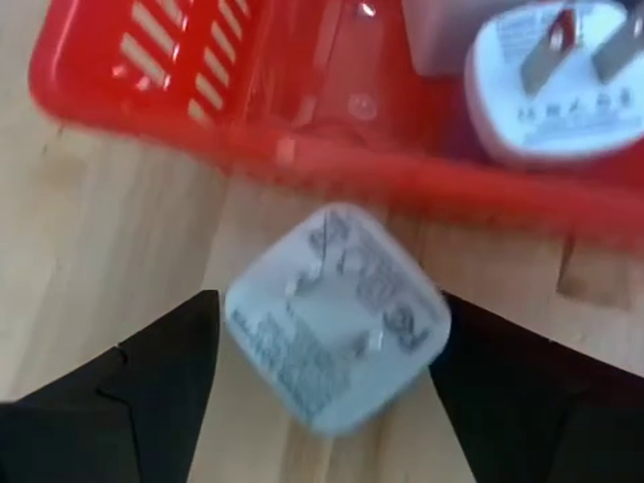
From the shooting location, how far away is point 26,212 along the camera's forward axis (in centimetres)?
12.5

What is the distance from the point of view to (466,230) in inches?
4.58

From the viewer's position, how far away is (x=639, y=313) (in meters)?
0.112

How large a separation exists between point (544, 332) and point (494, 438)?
0.042 m

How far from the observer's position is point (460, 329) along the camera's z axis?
8.8cm

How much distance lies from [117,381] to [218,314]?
0.125 feet

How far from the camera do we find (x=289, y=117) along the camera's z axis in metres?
0.121

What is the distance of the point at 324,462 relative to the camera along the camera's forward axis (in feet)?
0.358

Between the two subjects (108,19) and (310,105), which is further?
(310,105)

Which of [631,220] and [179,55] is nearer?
[631,220]

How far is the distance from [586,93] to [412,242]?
0.050m

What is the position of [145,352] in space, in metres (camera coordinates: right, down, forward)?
(-0.029, 0.018, 0.070)

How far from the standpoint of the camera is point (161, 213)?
123mm

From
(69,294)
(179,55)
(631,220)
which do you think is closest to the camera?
(631,220)

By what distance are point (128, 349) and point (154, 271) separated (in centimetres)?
5.2

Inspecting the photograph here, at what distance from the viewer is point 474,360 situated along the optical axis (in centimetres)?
8.4

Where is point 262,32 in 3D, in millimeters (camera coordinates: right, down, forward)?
(-17, -61, 125)
